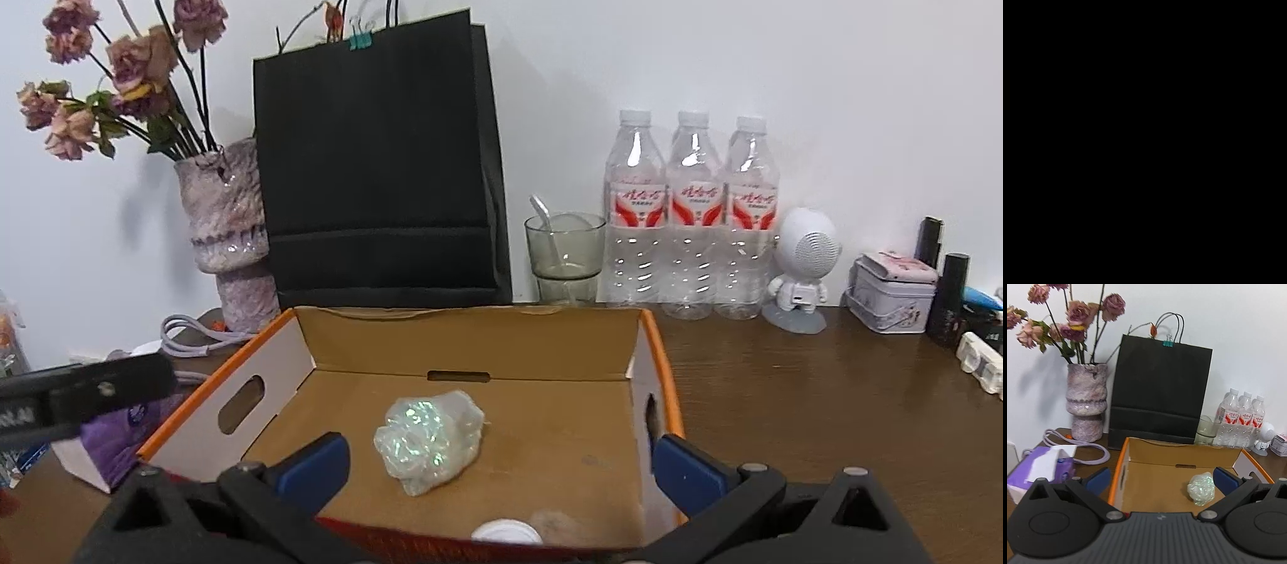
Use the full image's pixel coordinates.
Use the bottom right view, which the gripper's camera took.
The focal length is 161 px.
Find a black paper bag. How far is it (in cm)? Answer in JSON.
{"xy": [1161, 391], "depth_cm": 43.1}
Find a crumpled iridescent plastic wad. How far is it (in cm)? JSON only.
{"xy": [1201, 490], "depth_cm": 29.6}
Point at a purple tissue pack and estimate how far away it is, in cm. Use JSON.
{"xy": [1042, 474], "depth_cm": 19.6}
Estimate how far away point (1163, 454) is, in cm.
42.0
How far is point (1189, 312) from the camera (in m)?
0.438
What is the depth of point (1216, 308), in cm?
43.2
